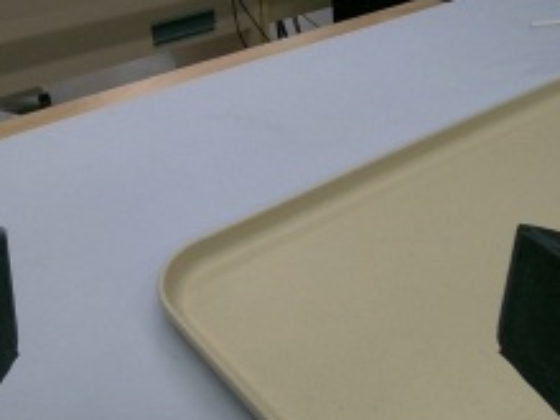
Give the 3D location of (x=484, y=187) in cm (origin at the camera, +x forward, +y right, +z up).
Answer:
(31.5, 10.8, 1.2)

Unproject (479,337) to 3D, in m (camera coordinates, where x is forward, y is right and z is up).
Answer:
(0.223, 0.075, -0.049)

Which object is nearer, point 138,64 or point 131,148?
point 131,148

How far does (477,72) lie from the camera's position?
471 mm

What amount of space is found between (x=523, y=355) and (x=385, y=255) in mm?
167

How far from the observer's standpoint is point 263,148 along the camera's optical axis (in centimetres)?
37.0

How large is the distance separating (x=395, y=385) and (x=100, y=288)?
5.36 inches

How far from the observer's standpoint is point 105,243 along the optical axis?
282 mm

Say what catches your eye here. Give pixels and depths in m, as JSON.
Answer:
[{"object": "empty tray", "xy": [446, 245], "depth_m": 0.273}]

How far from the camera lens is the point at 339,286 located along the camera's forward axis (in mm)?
249

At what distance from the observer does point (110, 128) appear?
40.7cm

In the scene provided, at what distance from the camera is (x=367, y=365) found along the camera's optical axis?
0.211m

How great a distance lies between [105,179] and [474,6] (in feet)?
1.591

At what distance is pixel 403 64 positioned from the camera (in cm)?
49.6

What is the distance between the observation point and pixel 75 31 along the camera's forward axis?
135.2 centimetres

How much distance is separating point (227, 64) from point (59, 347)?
0.419 metres

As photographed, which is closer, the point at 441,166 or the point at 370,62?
the point at 441,166

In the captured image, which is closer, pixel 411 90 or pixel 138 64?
pixel 411 90
